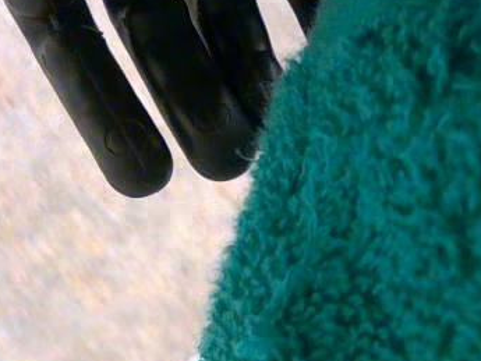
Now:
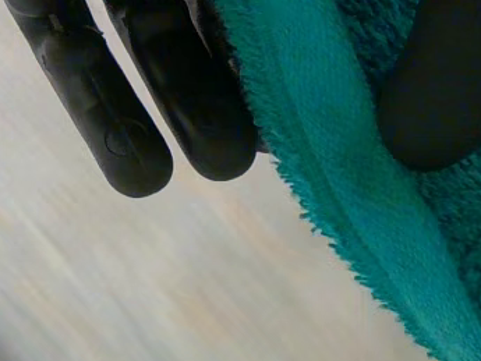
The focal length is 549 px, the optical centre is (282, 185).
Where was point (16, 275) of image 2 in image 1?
out of view
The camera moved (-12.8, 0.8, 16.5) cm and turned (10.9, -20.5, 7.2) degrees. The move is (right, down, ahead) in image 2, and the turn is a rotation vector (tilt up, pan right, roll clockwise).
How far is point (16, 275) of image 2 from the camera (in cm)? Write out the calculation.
Same point in image 1: out of view, so can't triangulate
Depth by eye ≈ 52.9 cm
